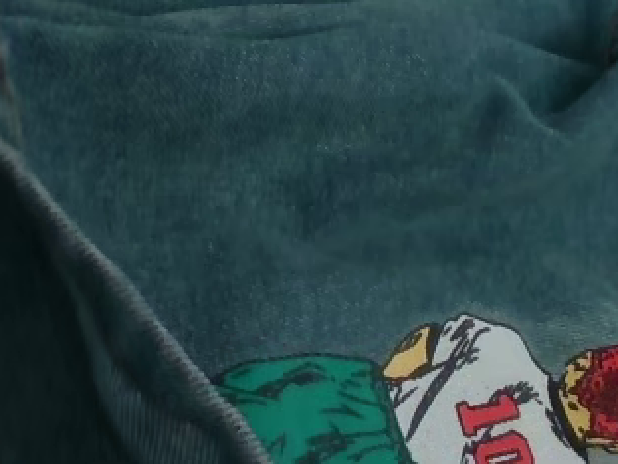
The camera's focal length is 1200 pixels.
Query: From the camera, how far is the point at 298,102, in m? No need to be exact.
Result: Roughly 0.26 m
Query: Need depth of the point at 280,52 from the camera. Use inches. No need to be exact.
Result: Roughly 10 in
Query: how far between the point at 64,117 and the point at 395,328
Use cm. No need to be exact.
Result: Roughly 9 cm
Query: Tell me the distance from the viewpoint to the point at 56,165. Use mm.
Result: Roughly 217 mm
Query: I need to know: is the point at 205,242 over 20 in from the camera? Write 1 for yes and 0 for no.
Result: 0
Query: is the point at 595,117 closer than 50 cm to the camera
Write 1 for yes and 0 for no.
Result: 1
